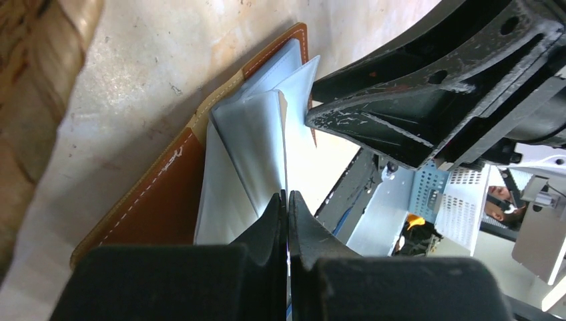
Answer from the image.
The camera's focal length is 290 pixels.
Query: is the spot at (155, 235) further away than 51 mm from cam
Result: yes
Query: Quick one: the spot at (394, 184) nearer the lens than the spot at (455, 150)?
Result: no
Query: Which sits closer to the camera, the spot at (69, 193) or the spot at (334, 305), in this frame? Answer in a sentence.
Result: In the comparison between the spot at (69, 193) and the spot at (334, 305), the closer to the camera is the spot at (334, 305).
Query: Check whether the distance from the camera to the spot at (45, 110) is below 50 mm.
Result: no
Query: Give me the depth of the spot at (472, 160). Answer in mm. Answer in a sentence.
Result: In camera coordinates, the spot at (472, 160) has a depth of 176 mm.
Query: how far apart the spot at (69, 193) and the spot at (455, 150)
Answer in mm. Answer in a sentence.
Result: The distance separating the spot at (69, 193) and the spot at (455, 150) is roughly 195 mm.
